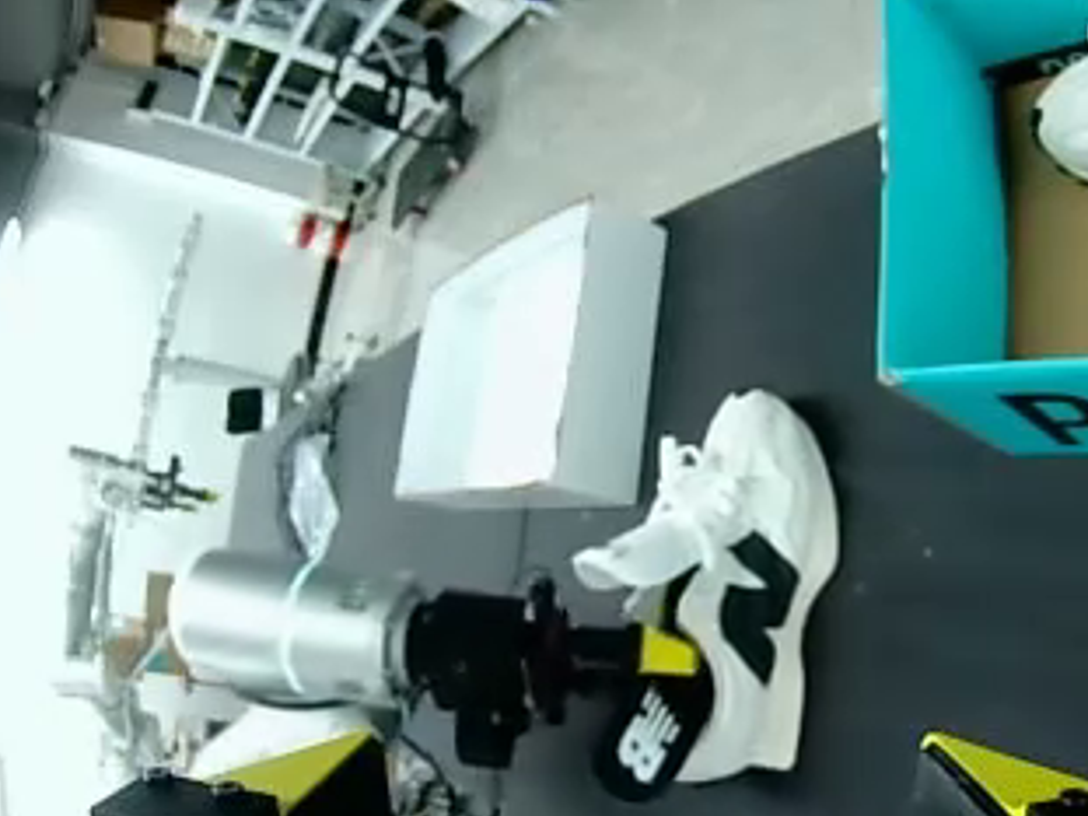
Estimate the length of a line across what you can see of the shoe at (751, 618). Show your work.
Physical span ≈ 22.6 cm
Endpoints: (665, 444), (800, 717)
Span in pixels = √((800 − 665)² + (717 − 444)²) = 305 px
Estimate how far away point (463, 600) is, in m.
0.484
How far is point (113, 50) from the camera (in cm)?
311.9
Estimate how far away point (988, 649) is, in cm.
42.5
